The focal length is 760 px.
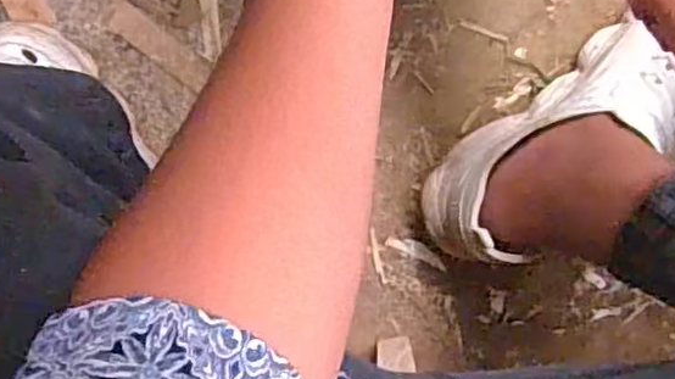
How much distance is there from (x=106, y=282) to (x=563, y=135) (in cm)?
36.1

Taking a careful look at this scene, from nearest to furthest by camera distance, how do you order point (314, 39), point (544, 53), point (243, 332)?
1. point (243, 332)
2. point (314, 39)
3. point (544, 53)

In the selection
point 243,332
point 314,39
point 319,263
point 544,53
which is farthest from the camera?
point 544,53

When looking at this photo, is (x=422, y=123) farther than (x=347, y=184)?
Yes

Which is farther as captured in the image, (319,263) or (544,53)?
(544,53)

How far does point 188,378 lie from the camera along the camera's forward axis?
0.22m

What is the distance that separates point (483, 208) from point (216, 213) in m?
0.32

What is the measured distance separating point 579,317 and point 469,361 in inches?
4.00

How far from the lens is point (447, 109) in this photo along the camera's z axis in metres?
0.61

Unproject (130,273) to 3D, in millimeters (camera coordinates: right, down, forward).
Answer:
(-65, 26, 243)

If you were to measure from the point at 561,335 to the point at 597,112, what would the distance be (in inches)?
8.90

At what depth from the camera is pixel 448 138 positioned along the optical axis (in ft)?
2.01

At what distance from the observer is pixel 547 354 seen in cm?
65.5

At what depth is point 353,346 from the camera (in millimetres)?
651

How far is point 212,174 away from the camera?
0.26m

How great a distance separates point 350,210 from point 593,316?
17.40 inches

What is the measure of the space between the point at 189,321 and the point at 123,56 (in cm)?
40.1

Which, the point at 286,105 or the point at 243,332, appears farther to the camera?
the point at 286,105

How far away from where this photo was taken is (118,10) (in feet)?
1.88

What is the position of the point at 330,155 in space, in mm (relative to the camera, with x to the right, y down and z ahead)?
(-2, -13, 278)

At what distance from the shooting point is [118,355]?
21.6cm

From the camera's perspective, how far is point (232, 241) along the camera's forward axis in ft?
0.81

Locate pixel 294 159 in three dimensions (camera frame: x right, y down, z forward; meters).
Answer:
(-0.015, -0.011, 0.267)
